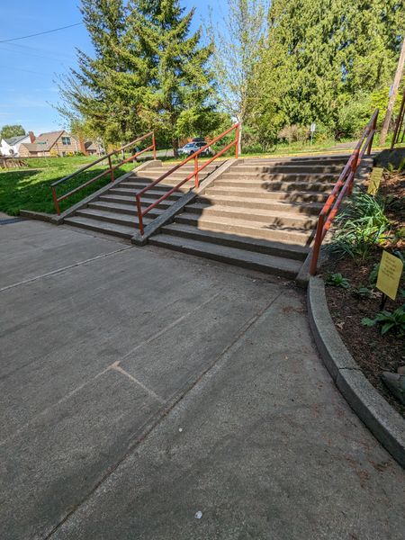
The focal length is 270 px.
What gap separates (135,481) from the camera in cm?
160

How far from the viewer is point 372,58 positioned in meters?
20.6

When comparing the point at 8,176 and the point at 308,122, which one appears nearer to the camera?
the point at 8,176

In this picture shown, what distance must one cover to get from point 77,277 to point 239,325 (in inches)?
110

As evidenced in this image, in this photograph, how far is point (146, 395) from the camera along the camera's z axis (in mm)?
2170

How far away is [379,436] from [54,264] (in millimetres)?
5100

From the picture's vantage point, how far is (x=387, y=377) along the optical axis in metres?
1.95

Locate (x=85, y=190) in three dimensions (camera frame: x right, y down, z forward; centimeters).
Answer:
(-388, -263, 897)

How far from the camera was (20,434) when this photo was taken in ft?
6.28

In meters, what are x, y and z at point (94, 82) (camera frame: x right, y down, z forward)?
(-7.11, -12.40, 17.94)

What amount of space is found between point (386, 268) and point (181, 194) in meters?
5.38

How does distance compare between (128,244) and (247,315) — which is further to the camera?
(128,244)

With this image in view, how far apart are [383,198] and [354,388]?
3530mm

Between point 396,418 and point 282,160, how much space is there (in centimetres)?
641

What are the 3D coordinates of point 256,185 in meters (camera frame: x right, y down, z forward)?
(1.23, -1.93, 6.23)

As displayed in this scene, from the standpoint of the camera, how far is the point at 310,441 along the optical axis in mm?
1766

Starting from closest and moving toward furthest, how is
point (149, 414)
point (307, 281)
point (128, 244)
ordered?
point (149, 414) → point (307, 281) → point (128, 244)

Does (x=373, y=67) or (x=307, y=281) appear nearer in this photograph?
(x=307, y=281)

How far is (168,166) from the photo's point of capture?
9477mm

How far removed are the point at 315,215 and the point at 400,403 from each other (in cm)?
358

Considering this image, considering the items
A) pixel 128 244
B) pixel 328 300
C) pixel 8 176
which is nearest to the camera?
pixel 328 300

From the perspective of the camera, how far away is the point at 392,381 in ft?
6.25

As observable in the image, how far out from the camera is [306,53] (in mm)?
20875
